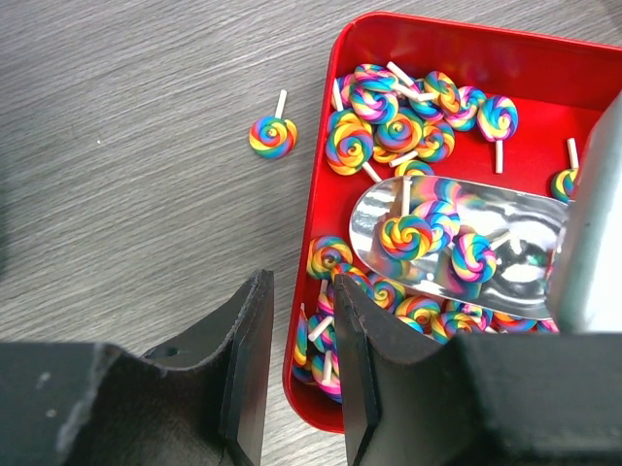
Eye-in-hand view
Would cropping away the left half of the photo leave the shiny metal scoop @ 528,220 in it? yes
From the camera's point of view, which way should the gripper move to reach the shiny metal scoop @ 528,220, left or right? right
